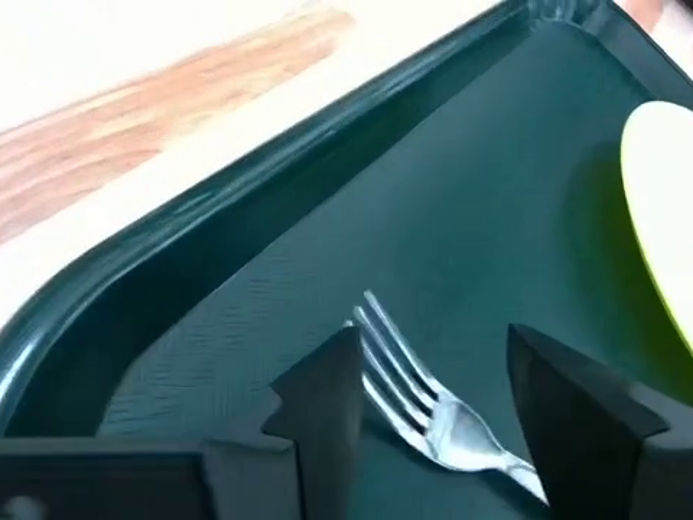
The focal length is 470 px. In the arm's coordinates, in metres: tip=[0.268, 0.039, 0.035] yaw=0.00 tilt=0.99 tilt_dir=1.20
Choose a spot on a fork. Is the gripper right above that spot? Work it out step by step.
Fork: pixel (436, 423)
Going straight down, the gripper lands at: (362, 389)
Offset right in the picture ≈ 0.025 m
Offset up in the picture ≈ -0.007 m
Picture right, in the arm's axes = (cos(yaw), sin(yaw)) = (cos(0.00), sin(0.00)) = (1.000, 0.000)
Picture up, in the arm's axes = (-sin(yaw), cos(yaw)) = (0.000, 1.000)
Move = offset right × picture right + offset up × picture up = 0.025 × (1.000, 0.000) + (-0.007) × (0.000, 1.000) = (0.025, -0.007) m
Goal = tip + move = (0.268, 0.039) + (0.025, -0.007) = (0.293, 0.032) m
Distance to move = √(0.025² + (-0.007)²) = 0.026 m
Lined up (within 0.02 m)? 0.026 ≥ 0.02, so no
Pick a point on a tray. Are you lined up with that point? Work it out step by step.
Tray: pixel (433, 197)
Going straight down, the gripper lands at: (362, 389)
Offset right in the picture ≈ 0.029 m
Offset up in the picture ≈ 0.083 m
Picture right, in the arm's axes = (cos(yaw), sin(yaw)) = (cos(0.00), sin(0.00)) = (1.000, 0.000)
Picture up, in the arm's axes = (-sin(yaw), cos(yaw)) = (0.000, 1.000)
Move = offset right × picture right + offset up × picture up = 0.029 × (1.000, 0.000) + 0.083 × (0.000, 1.000) = (0.029, 0.083) m
Goal = tip + move = (0.268, 0.039) + (0.029, 0.083) = (0.297, 0.122) m
Distance to move = √(0.029² + 0.083²) = 0.088 m
Lined up (within 0.02 m)? 0.088 ≥ 0.02, so no
